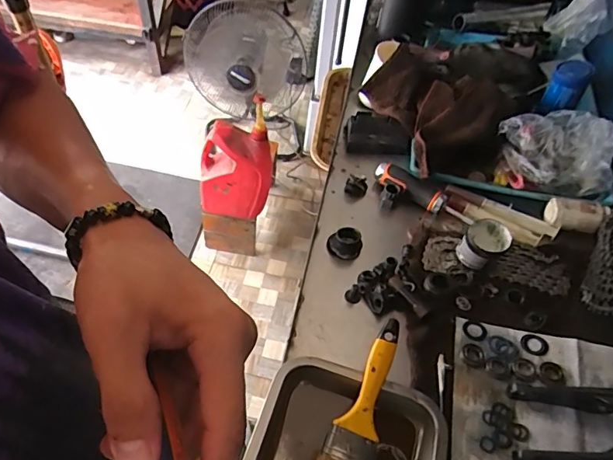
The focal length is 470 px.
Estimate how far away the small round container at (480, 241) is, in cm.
64.3
